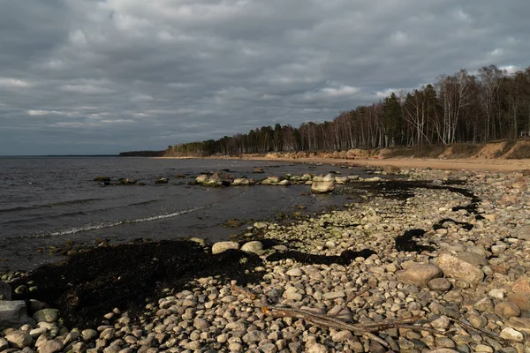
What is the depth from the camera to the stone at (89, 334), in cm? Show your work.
Edge pixels: (81, 334), (97, 334)
True size parallel to the image plane ≈ 27.9 cm
Apparent size = 97 - 81 = 16 px
Focal length ≈ 310 px
Distance = focal length · true size / apparent size = 310 · 27.9 / 16 = 540.6 cm
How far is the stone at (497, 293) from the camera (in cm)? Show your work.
Edge pixels: (488, 293), (505, 294)
True size parallel to the image plane ≈ 31.5 cm
Apparent size = √((505 - 488)² + (294 - 293)²) = 17 px
Distance = focal length · true size / apparent size = 310 · 31.5 / 17 = 574.4 cm
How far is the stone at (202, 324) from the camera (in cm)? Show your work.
Edge pixels: (193, 324), (209, 324)
True size parallel to the image plane ≈ 28.3 cm
Apparent size = 209 - 193 = 16 px
Distance = focal length · true size / apparent size = 310 · 28.3 / 16 = 548.3 cm
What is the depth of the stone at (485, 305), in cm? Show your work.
Edge pixels: (474, 304), (493, 304)
True size parallel to the image plane ≈ 34.8 cm
Apparent size = 493 - 474 = 19 px
Distance = focal length · true size / apparent size = 310 · 34.8 / 19 = 567.8 cm
